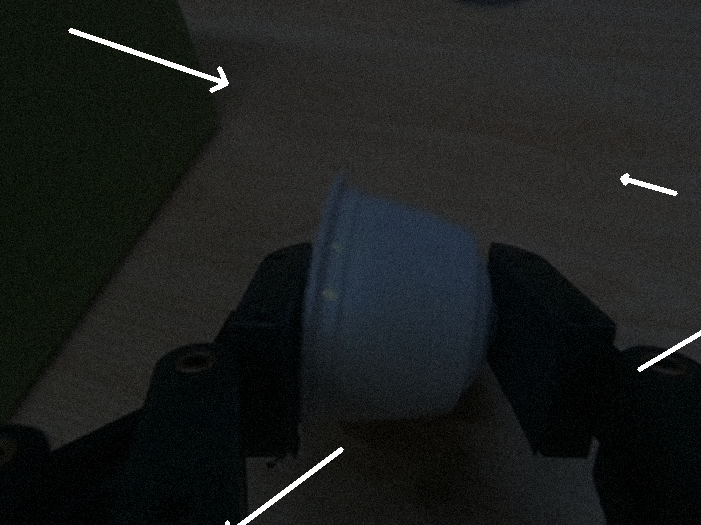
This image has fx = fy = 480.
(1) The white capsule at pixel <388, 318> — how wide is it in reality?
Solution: Approx. 3.4 cm
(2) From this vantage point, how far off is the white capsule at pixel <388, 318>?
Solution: Approx. 7.8 cm
